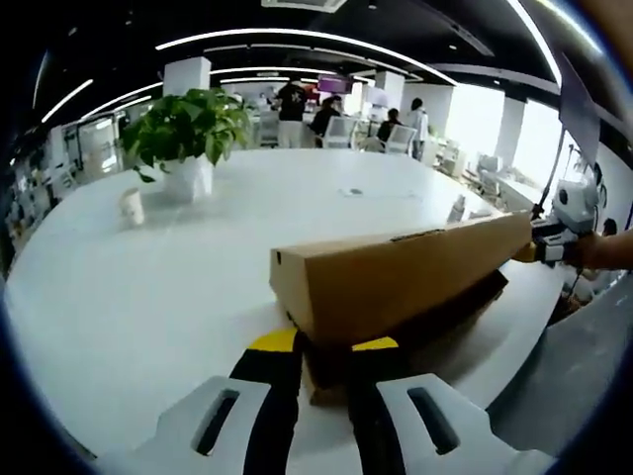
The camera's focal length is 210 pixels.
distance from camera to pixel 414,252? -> ~10.1 centimeters
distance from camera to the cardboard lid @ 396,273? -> ~9.6 centimeters
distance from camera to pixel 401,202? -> ~60.1 centimeters
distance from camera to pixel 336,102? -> ~273.2 centimeters
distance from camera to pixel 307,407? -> ~16.4 centimeters
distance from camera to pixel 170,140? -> ~33.2 centimeters
